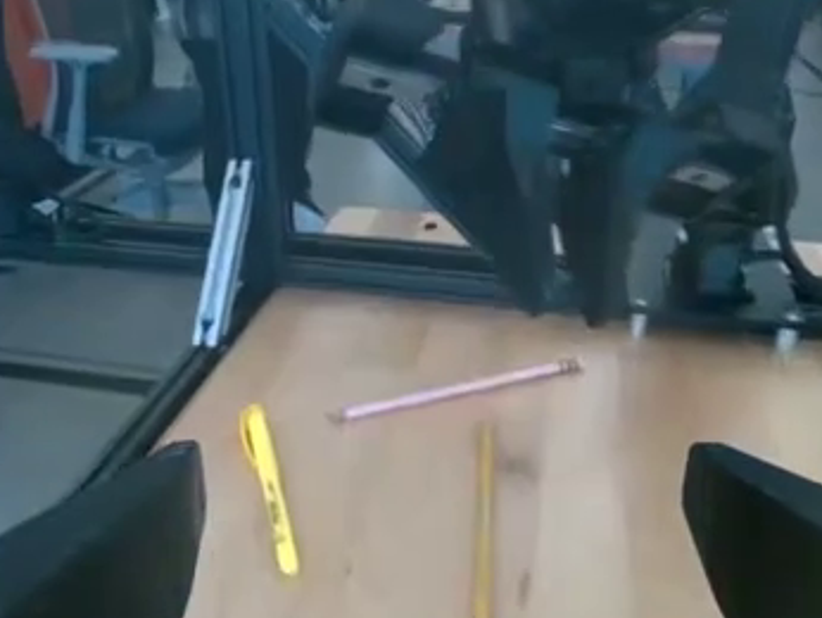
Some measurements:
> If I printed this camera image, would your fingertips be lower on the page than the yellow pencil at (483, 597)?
No.
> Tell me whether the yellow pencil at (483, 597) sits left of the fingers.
No.
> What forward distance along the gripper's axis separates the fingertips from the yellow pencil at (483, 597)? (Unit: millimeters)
215
